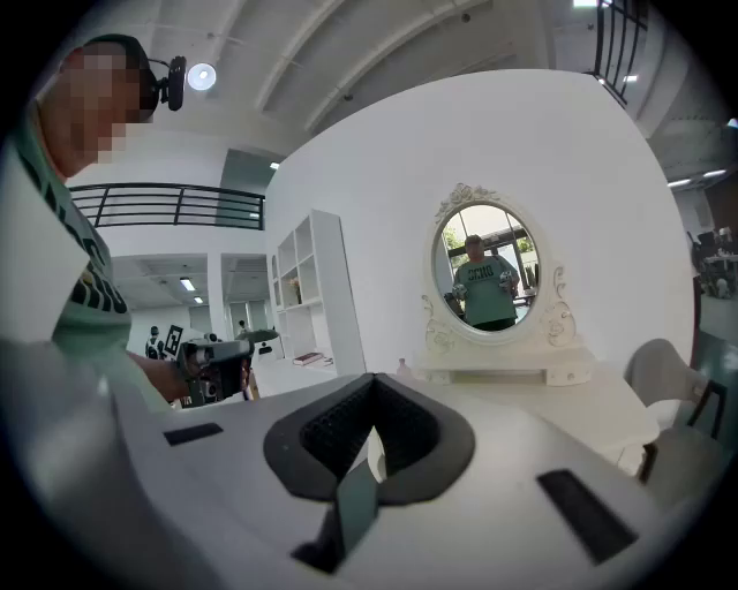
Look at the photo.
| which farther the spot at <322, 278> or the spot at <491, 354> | The spot at <322, 278> |
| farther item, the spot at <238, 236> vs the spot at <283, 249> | The spot at <238, 236> |
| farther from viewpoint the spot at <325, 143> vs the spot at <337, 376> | The spot at <325, 143> |
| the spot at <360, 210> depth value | 118.5 centimeters |
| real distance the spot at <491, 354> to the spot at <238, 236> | 375.5 centimeters |
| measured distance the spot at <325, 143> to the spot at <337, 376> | 217.4 centimeters |
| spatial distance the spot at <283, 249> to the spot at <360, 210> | 92.1 centimeters |
